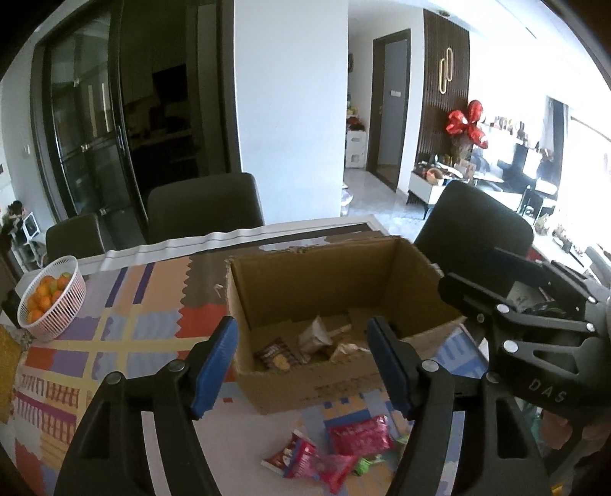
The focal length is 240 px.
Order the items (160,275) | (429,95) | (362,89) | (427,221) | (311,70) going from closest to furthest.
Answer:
(160,275), (427,221), (311,70), (429,95), (362,89)

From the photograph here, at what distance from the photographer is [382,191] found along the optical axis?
2679mm

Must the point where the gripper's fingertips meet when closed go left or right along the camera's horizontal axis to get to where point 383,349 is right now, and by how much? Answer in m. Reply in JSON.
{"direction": "right", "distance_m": 0.035}

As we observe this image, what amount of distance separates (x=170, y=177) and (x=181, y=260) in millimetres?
1314

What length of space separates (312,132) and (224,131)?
18.92 inches

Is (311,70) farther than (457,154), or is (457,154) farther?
(457,154)

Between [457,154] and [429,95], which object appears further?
[457,154]

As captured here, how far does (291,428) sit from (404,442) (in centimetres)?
14.7

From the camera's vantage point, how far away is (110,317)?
1.168 feet

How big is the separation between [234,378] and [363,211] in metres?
2.169

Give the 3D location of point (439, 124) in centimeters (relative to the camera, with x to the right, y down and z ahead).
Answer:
(144.5, -142.1, 186.6)

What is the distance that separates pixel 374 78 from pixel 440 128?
1351 millimetres

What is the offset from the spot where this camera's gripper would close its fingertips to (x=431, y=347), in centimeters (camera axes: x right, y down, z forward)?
(13.7, 5.8, 7.9)

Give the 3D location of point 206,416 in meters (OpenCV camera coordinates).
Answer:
(-0.129, 0.210, 0.243)

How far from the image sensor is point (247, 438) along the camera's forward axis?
0.225 meters

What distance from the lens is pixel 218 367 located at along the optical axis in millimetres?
87

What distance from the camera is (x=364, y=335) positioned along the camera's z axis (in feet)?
1.110

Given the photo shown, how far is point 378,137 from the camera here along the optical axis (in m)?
3.015

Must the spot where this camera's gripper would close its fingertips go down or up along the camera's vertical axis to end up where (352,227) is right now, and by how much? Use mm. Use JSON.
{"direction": "up", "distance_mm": 118}

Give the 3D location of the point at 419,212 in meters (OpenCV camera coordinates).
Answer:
(1.263, -0.509, 2.294)

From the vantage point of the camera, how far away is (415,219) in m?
2.156

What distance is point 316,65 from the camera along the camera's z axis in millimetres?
907

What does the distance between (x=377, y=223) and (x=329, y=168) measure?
81.7 centimetres

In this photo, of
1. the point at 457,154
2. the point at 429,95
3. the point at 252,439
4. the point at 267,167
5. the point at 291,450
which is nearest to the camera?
the point at 291,450

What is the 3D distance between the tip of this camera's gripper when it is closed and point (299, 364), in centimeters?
20.6

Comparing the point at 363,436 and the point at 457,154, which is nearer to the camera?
the point at 363,436

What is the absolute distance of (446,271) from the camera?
67.8 centimetres
